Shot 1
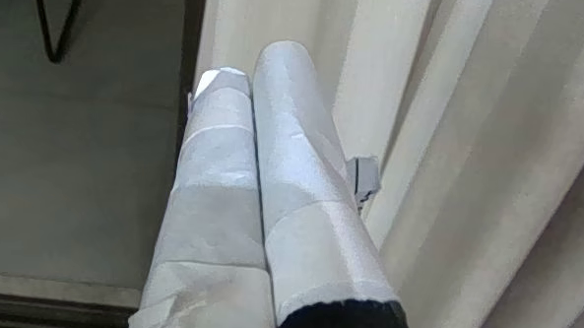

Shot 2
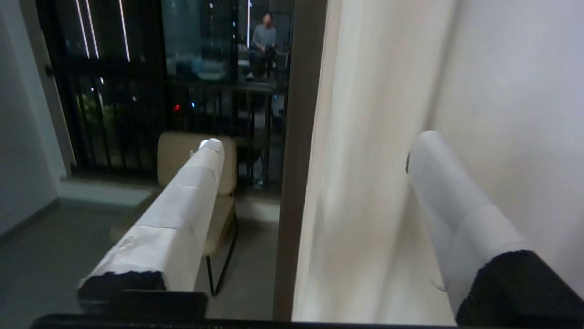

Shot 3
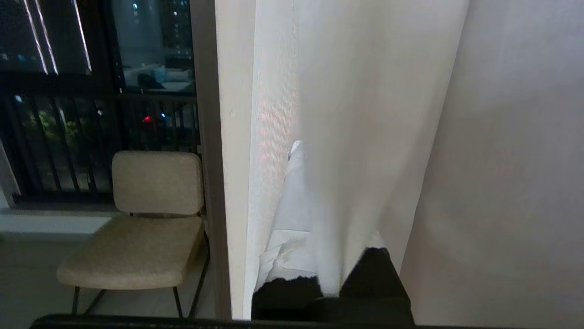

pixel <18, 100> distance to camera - 177.0 centimetres.
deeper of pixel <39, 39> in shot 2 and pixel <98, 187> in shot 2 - Pixel <98, 187> in shot 2.
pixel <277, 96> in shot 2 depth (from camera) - 195.5 centimetres.
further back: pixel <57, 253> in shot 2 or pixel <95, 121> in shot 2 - Pixel <95, 121> in shot 2.
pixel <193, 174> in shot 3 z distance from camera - 171.7 centimetres.
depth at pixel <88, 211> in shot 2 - 222.4 centimetres.
